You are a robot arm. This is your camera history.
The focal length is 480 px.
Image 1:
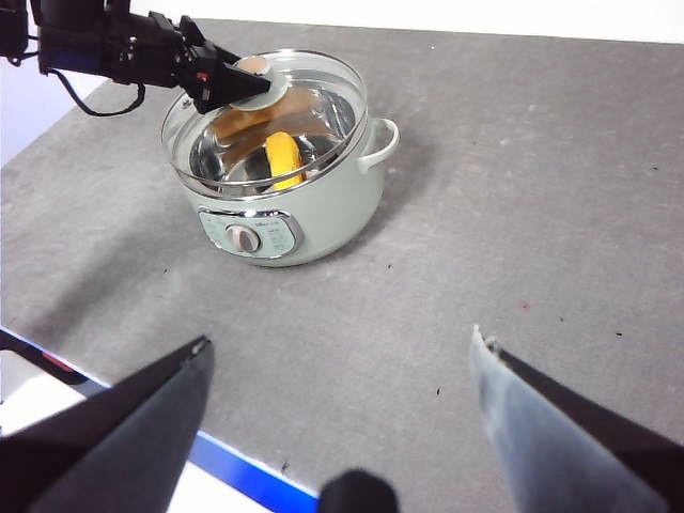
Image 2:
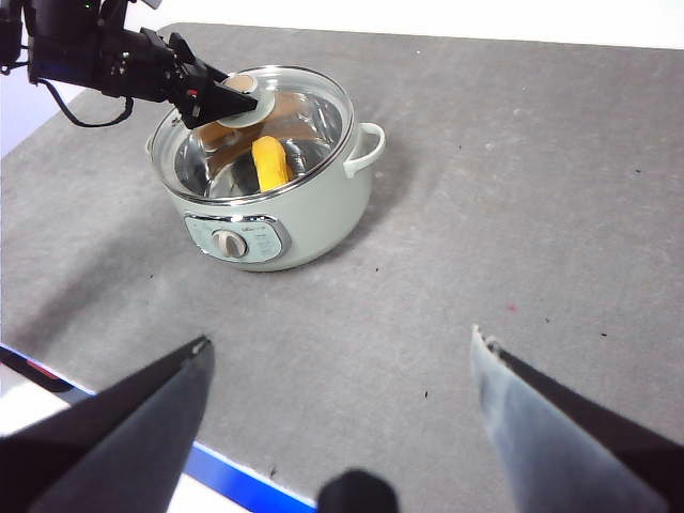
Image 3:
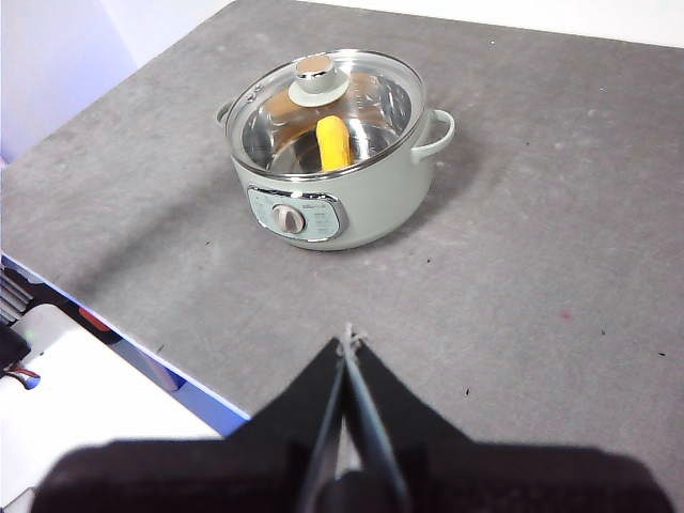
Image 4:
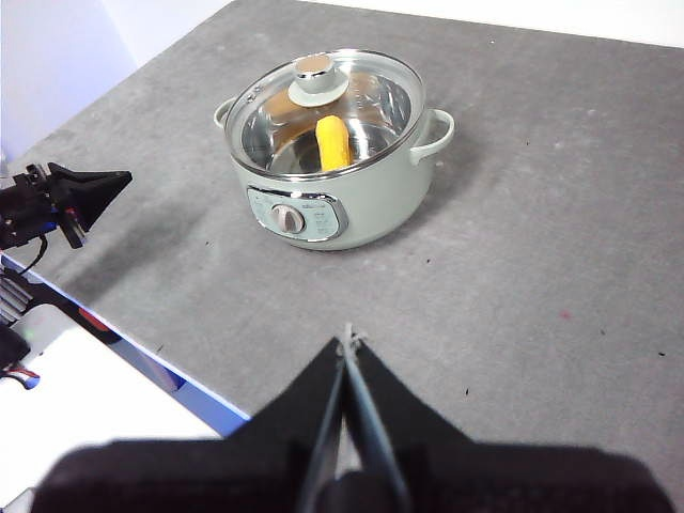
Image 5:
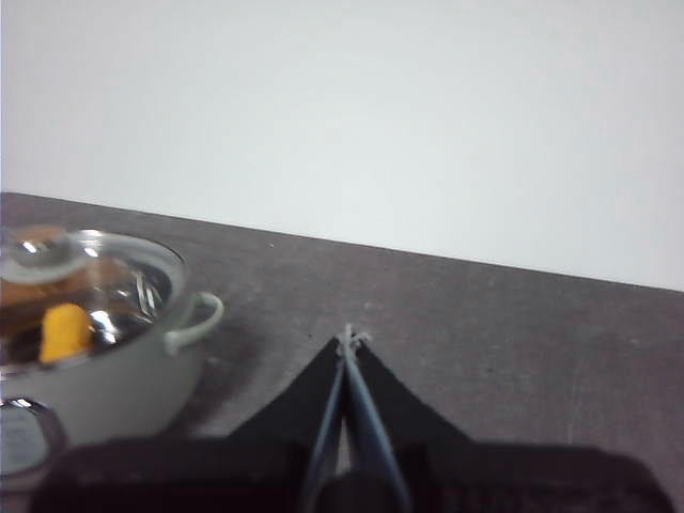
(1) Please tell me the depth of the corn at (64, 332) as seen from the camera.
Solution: I'd estimate 0.459 meters.
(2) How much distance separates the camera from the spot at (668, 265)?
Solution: That's 0.730 meters.
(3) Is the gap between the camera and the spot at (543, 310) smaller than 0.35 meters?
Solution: no
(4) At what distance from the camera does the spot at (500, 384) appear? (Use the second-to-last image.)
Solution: About 0.461 meters.
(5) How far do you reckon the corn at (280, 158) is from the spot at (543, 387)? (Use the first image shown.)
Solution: 0.533 meters or so.
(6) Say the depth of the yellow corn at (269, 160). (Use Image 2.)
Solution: It's about 0.599 meters away.
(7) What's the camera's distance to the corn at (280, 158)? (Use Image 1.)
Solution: 0.598 meters from the camera.
